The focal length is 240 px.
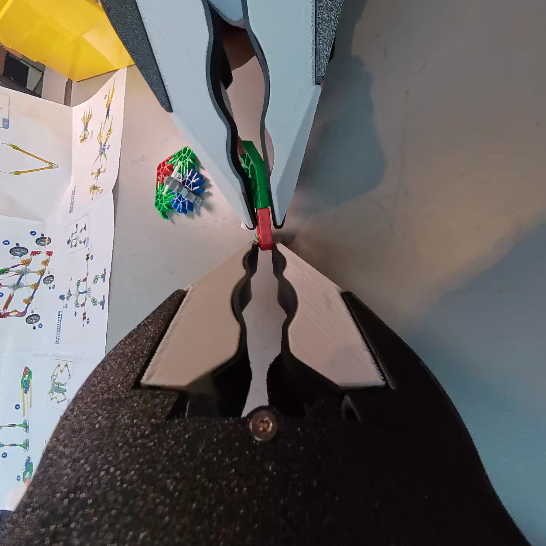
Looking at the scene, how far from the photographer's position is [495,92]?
108 mm

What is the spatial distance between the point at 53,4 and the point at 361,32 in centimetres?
29.6

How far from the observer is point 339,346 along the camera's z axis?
75 mm

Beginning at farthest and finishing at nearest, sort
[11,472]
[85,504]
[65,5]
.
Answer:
[11,472] → [65,5] → [85,504]

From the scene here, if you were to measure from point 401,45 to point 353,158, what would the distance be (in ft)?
0.205

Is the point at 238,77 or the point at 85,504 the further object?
the point at 238,77

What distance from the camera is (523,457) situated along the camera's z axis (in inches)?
3.61

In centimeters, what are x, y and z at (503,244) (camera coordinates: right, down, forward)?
(9.3, -1.2, 10.1)

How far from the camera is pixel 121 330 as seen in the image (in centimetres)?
24.5

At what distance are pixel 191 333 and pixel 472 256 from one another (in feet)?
0.386

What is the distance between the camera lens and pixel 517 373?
0.311ft

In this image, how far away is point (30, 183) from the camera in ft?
1.130

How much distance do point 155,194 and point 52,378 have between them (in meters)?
0.282

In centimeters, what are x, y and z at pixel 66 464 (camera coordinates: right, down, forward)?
(-4.2, 3.8, 4.9)

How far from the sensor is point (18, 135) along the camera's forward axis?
33.8 cm

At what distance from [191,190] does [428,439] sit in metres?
0.206

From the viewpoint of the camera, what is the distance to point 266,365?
15.2 centimetres

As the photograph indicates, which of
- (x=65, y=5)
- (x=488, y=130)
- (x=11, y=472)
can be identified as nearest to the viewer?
(x=488, y=130)

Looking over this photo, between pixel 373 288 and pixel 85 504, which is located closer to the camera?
pixel 85 504

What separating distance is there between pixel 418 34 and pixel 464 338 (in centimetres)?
15.4

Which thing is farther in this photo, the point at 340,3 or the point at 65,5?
the point at 65,5

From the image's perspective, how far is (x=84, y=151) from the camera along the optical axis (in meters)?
0.354

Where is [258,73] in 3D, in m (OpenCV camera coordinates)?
(-0.012, -0.154, 0.187)
